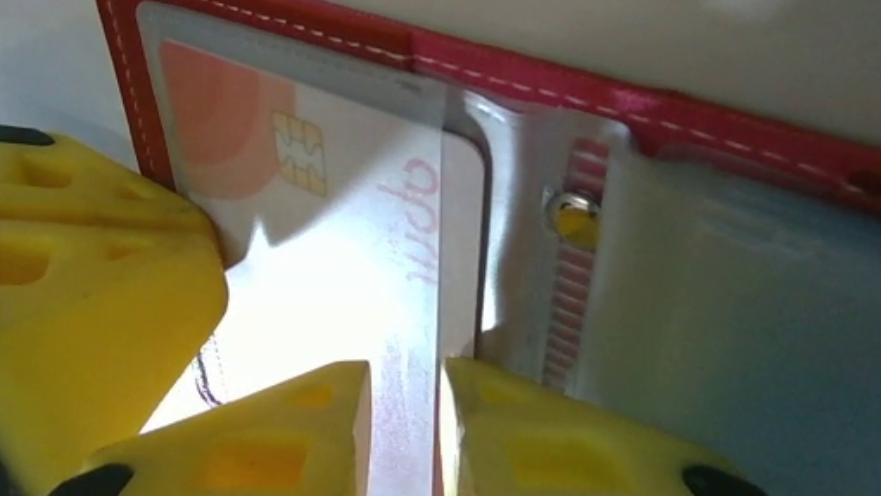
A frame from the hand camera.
How much more must the gripper move forward for its fingers to be level with the red-and-white card near 367,237? (Unit: centimeters)
0.8 cm from the fingertips.
Relative to my fingertips, how far to the side is the red-and-white card near 367,237? (Unit: centimeters)
0.6 cm to the left or so.
